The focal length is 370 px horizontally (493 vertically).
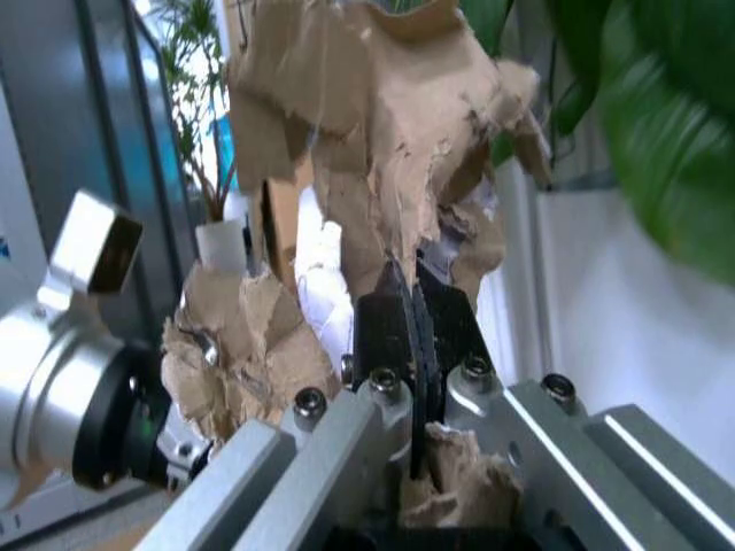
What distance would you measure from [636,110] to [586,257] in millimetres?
172

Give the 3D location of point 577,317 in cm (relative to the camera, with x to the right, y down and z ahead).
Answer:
(26.9, 3.6, 46.7)

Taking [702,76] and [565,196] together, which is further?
[565,196]

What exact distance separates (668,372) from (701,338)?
1.58 inches

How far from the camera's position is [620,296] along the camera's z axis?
1.288 ft

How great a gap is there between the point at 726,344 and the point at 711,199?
138 mm

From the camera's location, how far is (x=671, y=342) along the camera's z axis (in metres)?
0.36

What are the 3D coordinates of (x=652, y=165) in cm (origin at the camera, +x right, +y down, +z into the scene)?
(21.9, -6.5, 27.9)

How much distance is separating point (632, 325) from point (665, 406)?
0.220 feet

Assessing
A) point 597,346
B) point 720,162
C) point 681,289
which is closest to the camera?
point 720,162

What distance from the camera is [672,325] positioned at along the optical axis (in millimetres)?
352

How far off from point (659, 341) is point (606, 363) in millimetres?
69

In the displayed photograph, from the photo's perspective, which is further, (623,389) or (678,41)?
(623,389)

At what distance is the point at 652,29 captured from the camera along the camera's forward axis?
0.28 metres

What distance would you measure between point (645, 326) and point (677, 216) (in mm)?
138

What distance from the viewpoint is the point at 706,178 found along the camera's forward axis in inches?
10.02

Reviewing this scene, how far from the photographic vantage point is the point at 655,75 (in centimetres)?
27.9

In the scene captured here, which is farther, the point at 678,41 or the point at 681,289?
the point at 681,289

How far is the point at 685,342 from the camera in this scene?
34.7cm

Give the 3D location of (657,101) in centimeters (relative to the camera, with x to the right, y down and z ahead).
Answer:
(22.1, -10.1, 27.7)

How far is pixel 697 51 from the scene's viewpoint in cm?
25.8

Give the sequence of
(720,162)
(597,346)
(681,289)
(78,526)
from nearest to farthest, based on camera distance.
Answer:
(720,162) → (681,289) → (597,346) → (78,526)

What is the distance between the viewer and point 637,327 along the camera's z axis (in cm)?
38.1
